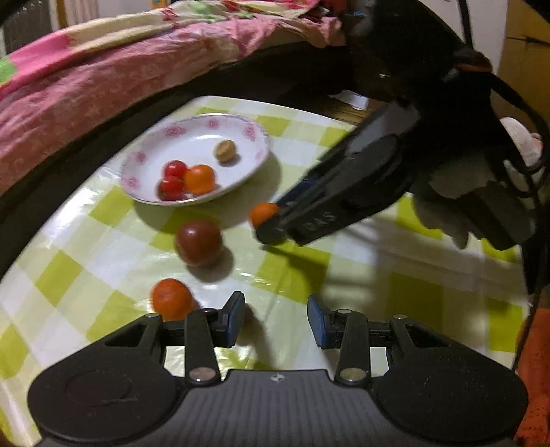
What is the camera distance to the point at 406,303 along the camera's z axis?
19.1 centimetres

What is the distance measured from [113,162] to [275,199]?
24.2 cm

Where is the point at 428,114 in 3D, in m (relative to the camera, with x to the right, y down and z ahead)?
(0.069, -0.056, 0.091)

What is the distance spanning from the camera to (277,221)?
0.188m

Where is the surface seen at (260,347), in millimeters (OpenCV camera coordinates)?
(-12, 79, 171)

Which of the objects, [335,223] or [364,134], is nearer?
[335,223]

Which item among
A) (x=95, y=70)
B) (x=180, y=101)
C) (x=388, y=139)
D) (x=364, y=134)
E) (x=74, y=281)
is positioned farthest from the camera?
(x=180, y=101)

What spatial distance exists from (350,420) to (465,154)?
0.123 metres

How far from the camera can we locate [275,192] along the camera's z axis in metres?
0.274

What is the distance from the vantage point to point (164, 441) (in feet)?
0.116

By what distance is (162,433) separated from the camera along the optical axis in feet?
0.123

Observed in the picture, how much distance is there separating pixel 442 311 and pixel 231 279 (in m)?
0.187

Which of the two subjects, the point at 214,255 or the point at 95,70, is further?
the point at 95,70

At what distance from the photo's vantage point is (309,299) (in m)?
0.138

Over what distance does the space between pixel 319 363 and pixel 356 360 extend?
0.361 ft

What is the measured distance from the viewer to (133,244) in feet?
0.751

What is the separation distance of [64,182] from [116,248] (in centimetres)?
15.4

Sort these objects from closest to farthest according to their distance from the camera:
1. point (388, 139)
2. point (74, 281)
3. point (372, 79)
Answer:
point (388, 139)
point (74, 281)
point (372, 79)

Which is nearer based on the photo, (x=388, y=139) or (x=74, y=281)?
(x=388, y=139)

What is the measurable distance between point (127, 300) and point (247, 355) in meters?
0.115

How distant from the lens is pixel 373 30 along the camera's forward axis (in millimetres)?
72

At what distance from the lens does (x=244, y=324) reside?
183mm

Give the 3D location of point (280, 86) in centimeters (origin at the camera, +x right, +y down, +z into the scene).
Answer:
(1.3, -48.9, 72.1)
